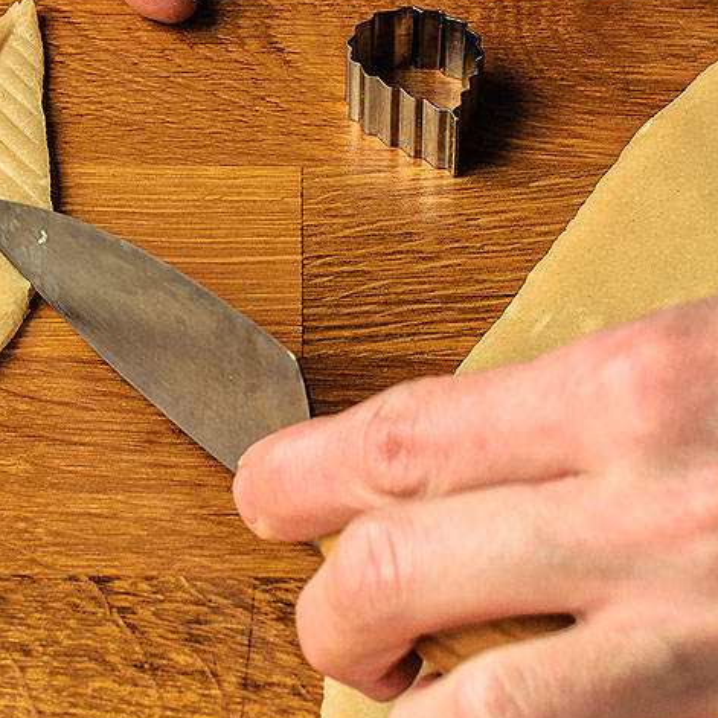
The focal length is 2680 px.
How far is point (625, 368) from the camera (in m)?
0.391
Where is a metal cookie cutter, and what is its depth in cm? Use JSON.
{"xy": [416, 66], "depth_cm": 55.0}
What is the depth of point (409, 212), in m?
0.518
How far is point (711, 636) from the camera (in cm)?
38.5
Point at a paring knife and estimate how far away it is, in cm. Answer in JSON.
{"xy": [243, 412], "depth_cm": 47.2}
